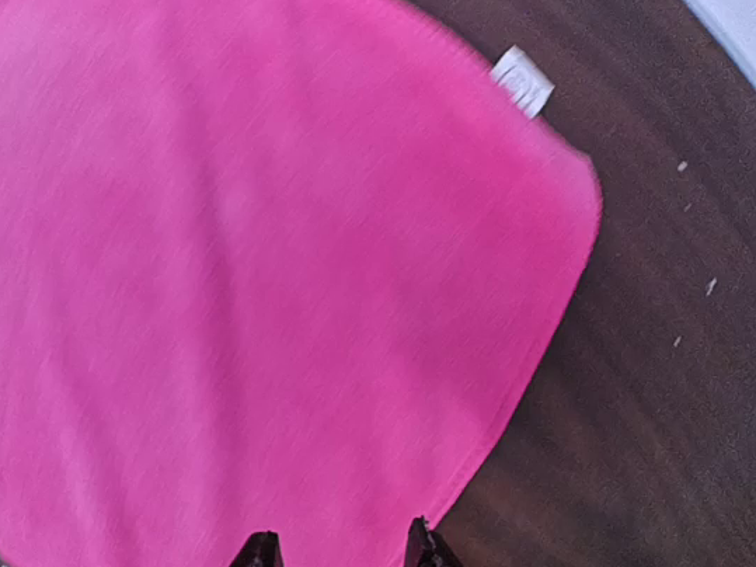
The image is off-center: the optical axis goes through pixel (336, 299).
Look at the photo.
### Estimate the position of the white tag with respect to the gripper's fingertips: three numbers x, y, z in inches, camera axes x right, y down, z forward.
(3.1, -5.7, 3.2)

